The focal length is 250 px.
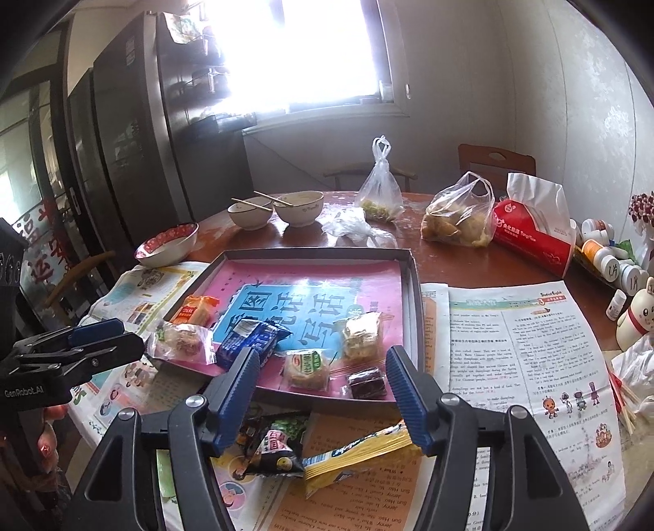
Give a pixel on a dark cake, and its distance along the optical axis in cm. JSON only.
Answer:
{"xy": [366, 382], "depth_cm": 18.7}

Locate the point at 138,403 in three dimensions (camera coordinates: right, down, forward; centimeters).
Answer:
(-22.2, 14.0, 21.4)

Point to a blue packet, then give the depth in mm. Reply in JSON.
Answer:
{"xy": [249, 339], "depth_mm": 244}

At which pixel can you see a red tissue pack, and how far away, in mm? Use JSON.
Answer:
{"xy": [531, 241], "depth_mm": 319}

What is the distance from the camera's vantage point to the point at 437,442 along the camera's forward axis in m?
0.060

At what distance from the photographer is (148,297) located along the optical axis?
0.390 meters

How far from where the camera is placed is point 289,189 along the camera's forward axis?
54.38 inches

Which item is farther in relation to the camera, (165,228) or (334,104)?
(334,104)

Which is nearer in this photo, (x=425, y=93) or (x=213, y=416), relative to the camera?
(x=213, y=416)

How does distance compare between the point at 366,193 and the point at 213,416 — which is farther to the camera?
the point at 366,193

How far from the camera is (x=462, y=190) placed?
1.263ft

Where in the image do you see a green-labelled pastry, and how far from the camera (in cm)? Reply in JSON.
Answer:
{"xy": [307, 368], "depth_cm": 20.9}

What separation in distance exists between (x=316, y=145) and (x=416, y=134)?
0.537 m

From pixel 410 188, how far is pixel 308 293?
1.135 m

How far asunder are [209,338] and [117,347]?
6.06 inches

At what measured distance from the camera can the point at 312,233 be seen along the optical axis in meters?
0.511

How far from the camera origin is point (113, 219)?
3.176ft

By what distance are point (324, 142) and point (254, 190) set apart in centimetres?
52.0

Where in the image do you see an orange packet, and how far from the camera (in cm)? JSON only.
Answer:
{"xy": [194, 311], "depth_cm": 29.0}

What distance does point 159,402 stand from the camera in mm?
218

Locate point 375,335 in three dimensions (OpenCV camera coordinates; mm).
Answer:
(45, 43, 216)

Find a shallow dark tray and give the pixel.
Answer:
[413,286]

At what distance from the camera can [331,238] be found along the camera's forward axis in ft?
1.581
